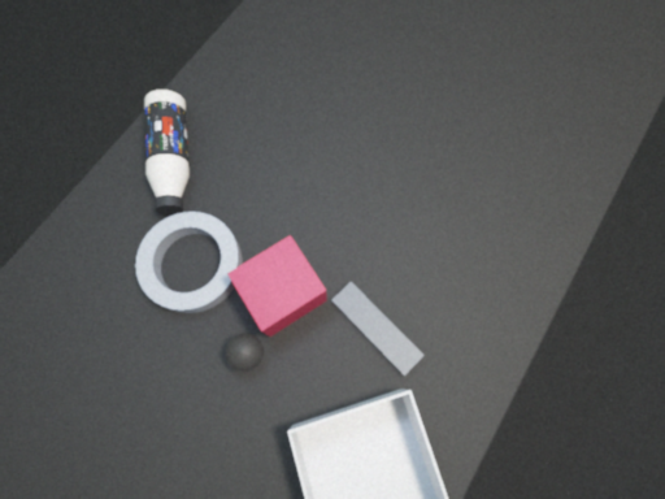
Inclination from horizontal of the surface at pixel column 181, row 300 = 0 degrees
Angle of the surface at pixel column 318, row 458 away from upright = 90 degrees
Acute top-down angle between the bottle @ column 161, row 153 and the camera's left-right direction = 82 degrees
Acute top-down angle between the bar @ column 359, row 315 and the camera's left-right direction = 46 degrees
